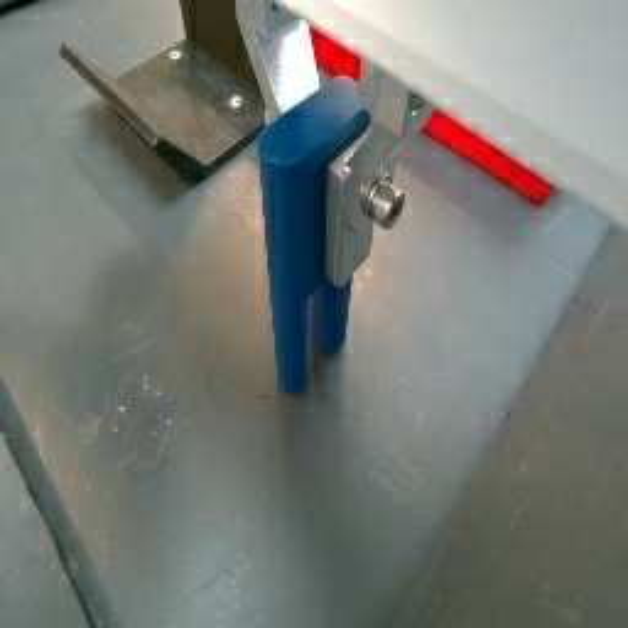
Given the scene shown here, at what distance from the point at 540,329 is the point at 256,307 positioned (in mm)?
150

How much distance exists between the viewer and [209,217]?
239 millimetres

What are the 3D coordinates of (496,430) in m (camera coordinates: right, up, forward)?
(0.087, -0.040, 0.175)

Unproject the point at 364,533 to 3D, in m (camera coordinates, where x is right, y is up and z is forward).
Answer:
(0.023, -0.067, 0.156)

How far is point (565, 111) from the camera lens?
2.33 inches

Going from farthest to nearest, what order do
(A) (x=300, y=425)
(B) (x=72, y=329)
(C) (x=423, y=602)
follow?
(B) (x=72, y=329), (A) (x=300, y=425), (C) (x=423, y=602)

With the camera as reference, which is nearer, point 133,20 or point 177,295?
point 177,295

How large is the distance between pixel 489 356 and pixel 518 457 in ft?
0.167

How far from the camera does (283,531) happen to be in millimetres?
157

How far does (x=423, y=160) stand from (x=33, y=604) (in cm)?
26.7

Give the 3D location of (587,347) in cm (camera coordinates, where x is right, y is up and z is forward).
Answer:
(12.4, -1.1, 16.8)

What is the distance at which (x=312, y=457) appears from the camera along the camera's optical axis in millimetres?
170

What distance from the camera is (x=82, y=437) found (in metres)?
0.174

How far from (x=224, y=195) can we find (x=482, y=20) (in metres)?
0.202

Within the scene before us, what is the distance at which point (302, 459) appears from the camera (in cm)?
17.0

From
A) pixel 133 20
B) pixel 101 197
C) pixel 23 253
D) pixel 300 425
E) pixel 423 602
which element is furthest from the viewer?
pixel 133 20

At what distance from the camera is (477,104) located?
67 millimetres

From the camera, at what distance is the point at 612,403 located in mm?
141

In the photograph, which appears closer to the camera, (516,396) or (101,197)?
(516,396)

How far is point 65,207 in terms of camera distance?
0.798 feet

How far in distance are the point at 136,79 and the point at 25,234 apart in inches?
4.97

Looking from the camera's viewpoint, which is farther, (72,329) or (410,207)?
(410,207)

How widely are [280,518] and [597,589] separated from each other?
0.106 m
